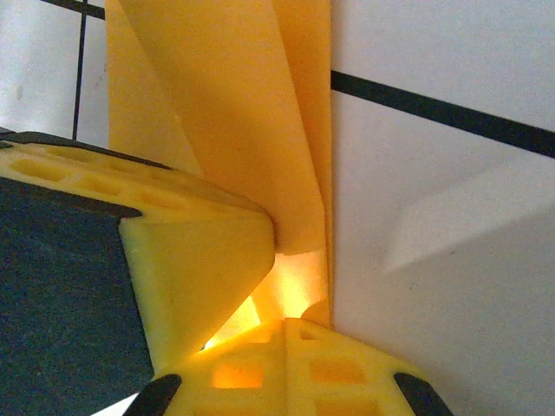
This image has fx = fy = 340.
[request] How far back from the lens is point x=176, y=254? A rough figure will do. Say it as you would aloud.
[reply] six centimetres
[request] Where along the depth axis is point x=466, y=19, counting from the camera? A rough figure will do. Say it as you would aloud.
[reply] six centimetres
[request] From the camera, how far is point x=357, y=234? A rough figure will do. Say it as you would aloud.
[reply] eight centimetres
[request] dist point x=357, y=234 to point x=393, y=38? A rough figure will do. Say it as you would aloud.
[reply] four centimetres
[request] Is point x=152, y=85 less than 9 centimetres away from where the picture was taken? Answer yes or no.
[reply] no
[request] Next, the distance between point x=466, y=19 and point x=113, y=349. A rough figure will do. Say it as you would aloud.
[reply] nine centimetres
